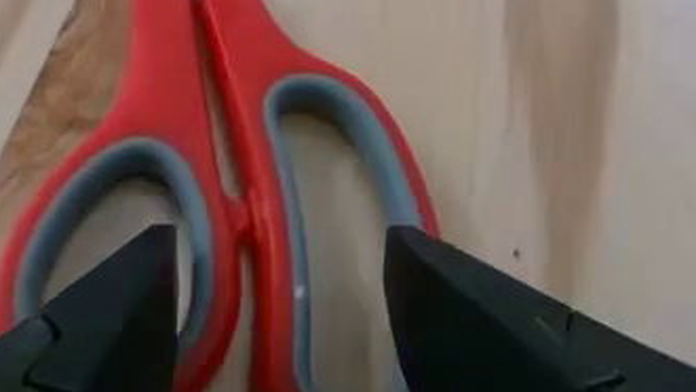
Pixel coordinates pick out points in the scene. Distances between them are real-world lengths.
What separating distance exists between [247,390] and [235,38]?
0.068 meters

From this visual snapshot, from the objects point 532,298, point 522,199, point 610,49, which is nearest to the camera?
point 532,298

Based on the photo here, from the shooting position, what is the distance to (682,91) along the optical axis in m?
0.173

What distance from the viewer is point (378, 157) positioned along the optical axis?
133 millimetres

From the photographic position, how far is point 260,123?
127 millimetres

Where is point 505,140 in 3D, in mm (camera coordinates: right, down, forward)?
(32, -12, 152)

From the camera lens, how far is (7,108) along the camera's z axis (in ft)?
0.397

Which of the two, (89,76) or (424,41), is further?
(424,41)

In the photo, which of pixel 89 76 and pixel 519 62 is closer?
pixel 89 76

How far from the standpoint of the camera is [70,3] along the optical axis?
136 millimetres

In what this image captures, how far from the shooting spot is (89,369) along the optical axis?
0.197 ft

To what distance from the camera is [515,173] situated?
149 millimetres

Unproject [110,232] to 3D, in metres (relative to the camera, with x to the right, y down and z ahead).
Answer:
(-0.042, 0.007, 0.117)

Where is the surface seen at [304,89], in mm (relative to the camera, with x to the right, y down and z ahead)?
(-9, -21, 135)

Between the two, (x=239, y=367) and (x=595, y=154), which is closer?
(x=239, y=367)

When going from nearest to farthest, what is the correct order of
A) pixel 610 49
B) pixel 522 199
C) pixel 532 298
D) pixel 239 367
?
pixel 532 298 → pixel 239 367 → pixel 522 199 → pixel 610 49

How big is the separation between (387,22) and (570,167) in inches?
1.98

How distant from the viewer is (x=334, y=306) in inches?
4.86

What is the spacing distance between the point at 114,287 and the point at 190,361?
0.107 ft

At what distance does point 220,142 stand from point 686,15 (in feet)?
0.421

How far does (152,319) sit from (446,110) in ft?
0.289

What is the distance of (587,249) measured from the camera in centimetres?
14.5

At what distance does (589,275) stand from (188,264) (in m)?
0.077
